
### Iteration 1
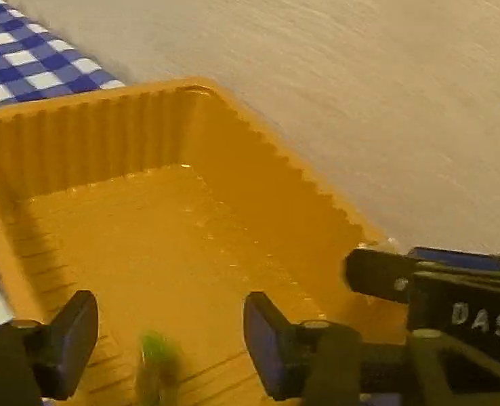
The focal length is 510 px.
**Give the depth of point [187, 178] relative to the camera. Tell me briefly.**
The camera is 40.3 centimetres from point [187, 178].

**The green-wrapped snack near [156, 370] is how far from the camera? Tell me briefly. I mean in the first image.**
About 25.6 centimetres.

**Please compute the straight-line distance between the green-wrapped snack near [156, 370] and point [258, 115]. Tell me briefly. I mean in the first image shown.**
Best guess: 22.9 centimetres.


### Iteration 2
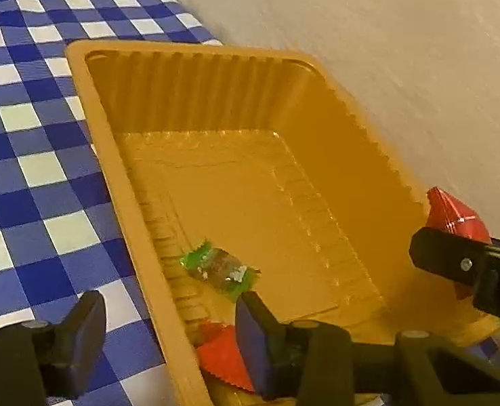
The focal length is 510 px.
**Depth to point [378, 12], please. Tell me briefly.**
That's 37.9 centimetres.

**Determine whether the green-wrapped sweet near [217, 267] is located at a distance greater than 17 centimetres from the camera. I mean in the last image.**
yep


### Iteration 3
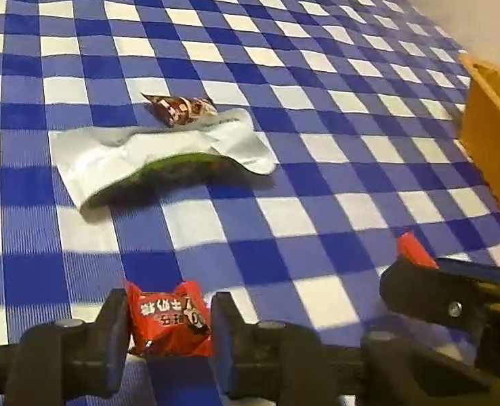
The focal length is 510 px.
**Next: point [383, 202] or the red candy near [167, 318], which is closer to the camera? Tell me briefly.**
The red candy near [167, 318] sits closer.

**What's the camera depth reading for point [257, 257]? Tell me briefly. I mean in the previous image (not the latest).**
It's roughly 33.5 centimetres from the lens.


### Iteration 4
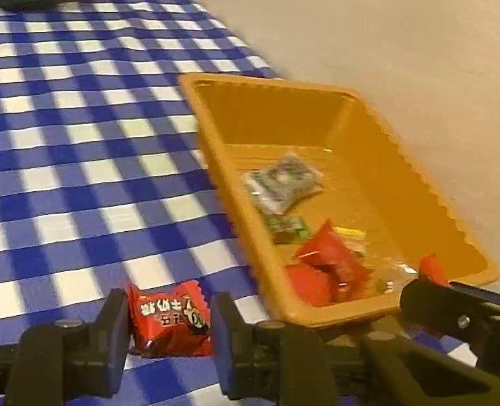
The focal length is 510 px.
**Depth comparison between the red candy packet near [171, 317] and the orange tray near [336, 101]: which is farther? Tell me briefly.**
I think the orange tray.


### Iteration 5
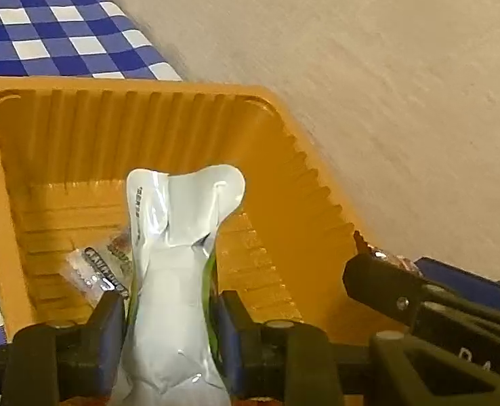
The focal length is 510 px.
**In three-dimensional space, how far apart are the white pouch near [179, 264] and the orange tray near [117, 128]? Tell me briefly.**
About 18.2 centimetres apart.

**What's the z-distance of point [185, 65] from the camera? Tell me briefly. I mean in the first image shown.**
Close to 43.9 centimetres.

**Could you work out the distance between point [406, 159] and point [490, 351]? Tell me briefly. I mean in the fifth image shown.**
It's about 21.7 centimetres.

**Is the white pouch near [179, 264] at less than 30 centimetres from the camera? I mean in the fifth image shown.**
yep

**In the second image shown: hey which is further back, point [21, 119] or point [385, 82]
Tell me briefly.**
The more distant is point [385, 82].

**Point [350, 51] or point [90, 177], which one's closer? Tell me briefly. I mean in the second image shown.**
Point [90, 177] is the nearer one.

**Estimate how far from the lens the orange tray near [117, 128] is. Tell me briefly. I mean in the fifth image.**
Looks like 31.0 centimetres.

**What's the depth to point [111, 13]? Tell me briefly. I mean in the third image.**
Looks like 37.7 centimetres.

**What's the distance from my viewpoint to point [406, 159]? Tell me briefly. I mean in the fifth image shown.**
About 32.1 centimetres.

